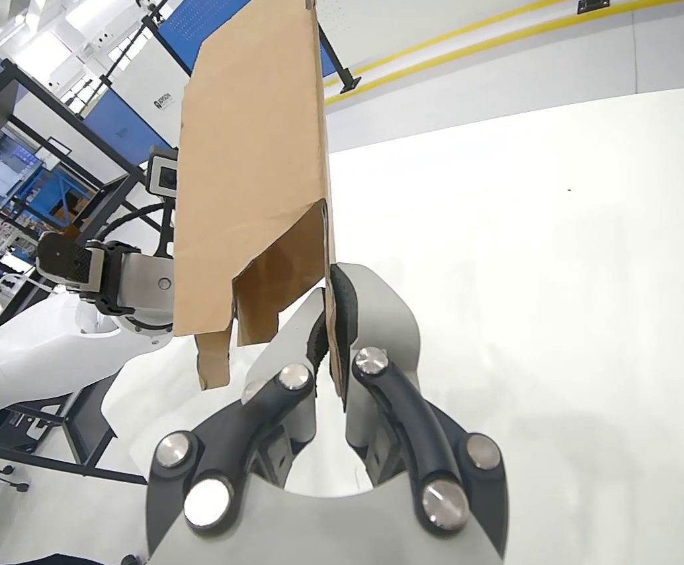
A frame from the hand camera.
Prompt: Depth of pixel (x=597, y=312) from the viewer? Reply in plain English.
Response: About 0.241 metres from the camera.

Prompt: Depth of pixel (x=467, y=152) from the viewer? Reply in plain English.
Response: About 0.410 metres from the camera.

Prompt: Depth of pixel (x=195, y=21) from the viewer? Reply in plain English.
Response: About 2.233 metres from the camera.

